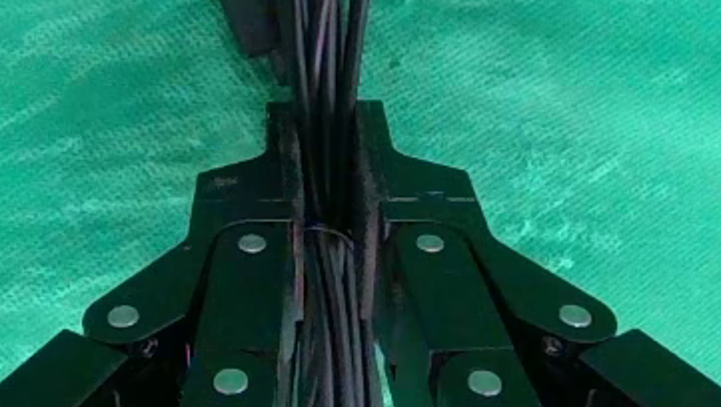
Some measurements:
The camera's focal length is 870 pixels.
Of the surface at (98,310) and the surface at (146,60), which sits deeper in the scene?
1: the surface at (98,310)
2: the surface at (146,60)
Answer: 2: the surface at (146,60)
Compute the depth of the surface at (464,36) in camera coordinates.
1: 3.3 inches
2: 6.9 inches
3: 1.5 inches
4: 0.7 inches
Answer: 2: 6.9 inches
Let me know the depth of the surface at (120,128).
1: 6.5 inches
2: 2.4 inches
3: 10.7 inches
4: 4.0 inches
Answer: 1: 6.5 inches
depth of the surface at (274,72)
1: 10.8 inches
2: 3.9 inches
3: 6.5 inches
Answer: 3: 6.5 inches
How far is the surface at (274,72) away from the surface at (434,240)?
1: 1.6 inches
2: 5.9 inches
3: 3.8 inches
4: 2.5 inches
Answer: 4: 2.5 inches
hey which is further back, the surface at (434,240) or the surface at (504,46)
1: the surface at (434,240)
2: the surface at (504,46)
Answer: 2: the surface at (504,46)
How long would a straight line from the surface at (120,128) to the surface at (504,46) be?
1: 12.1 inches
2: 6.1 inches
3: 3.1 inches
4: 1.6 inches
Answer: 3: 3.1 inches
